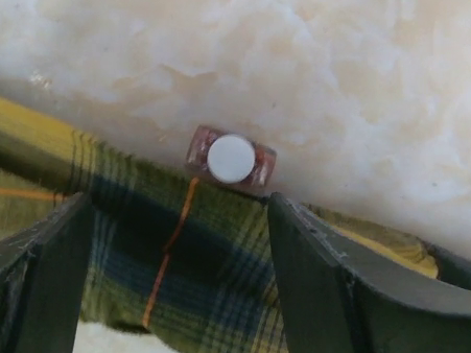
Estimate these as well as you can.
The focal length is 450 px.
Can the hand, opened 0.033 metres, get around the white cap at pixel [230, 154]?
yep
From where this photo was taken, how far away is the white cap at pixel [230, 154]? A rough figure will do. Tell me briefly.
The estimated depth of the white cap at pixel [230, 154] from the camera is 0.15 metres.
